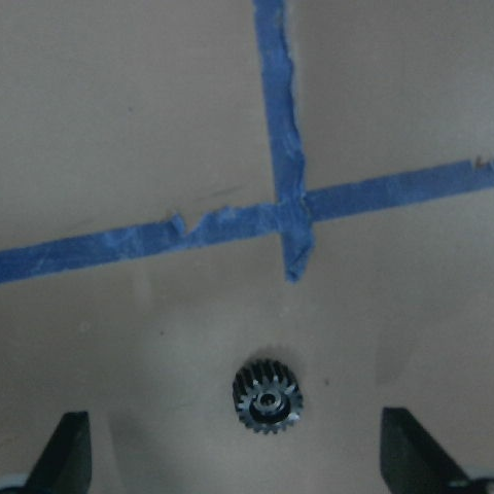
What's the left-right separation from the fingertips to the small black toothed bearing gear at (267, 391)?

Looks like 1.1 centimetres to the right.

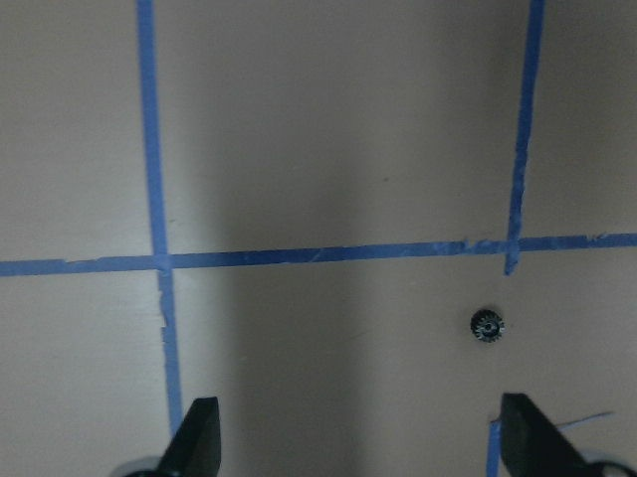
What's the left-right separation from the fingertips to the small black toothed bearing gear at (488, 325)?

Looks like 10.9 centimetres to the right.

